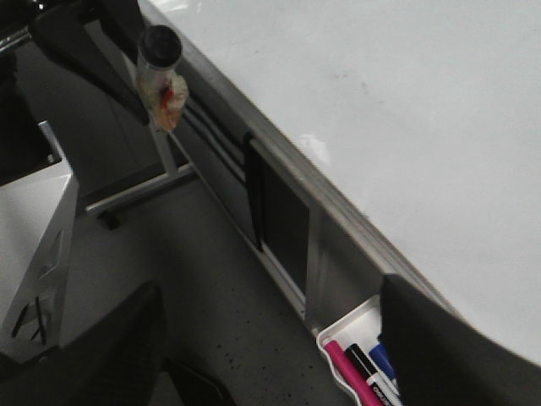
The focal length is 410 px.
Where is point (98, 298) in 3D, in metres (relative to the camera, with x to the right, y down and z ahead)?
(-0.493, 0.292, 1.171)

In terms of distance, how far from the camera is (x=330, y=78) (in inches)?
12.91

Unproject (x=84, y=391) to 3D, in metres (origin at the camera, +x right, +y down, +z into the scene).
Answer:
(-0.029, 0.030, 0.064)

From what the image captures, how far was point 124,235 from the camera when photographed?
1.294 metres

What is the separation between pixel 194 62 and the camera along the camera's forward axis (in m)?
0.435

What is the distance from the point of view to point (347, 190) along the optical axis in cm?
30.4

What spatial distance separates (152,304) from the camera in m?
0.096

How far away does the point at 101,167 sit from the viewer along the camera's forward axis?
1.225 metres

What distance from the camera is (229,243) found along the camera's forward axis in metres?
1.262

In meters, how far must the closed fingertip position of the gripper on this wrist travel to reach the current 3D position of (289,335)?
1.017

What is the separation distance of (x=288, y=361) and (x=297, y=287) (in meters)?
0.434

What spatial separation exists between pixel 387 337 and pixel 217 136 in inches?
20.76

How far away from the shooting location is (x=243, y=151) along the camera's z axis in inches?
21.36

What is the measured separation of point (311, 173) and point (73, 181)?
0.997 feet

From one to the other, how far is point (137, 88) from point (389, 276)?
182 millimetres

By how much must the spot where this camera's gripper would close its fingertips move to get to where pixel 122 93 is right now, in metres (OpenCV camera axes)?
(-0.083, -0.087, 0.111)

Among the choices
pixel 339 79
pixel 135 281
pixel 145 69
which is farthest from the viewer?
pixel 135 281

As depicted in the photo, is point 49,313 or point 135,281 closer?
point 49,313

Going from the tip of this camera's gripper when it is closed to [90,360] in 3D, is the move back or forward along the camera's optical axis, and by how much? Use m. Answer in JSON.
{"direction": "back", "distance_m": 0.045}

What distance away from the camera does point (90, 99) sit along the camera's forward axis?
1.052 m

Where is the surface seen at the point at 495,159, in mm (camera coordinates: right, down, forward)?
(133, -21, 251)

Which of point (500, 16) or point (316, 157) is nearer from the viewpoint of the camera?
point (500, 16)

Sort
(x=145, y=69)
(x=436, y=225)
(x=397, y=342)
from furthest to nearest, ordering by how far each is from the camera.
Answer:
(x=436, y=225), (x=145, y=69), (x=397, y=342)

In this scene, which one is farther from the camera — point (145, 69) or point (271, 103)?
point (271, 103)

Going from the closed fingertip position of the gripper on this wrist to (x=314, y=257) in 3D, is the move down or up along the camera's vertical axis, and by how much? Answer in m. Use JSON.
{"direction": "down", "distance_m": 0.046}

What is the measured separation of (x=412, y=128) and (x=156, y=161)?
112.6cm

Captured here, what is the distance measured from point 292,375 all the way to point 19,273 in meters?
0.743
